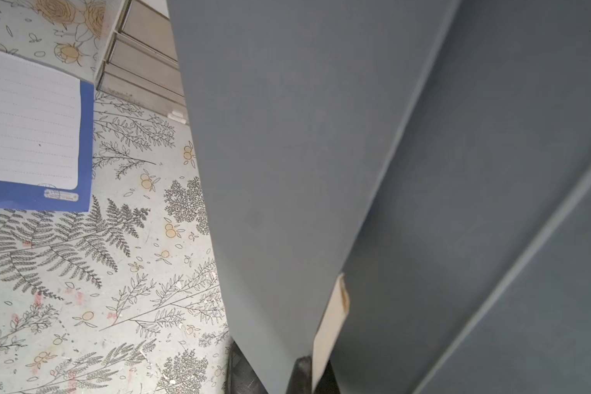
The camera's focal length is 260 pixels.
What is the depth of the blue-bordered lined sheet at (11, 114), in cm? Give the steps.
True span ≈ 12.8 cm
Endpoints: (9, 208), (13, 55)
Span in pixels = √((13 − 9)² + (208 − 55)²) = 153 px
Depth = focal length × true span / span in pixels = 260 × 12.8 / 153 = 21.8 cm
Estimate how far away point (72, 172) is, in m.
0.256
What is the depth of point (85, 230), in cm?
26.4
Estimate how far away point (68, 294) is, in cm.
25.2
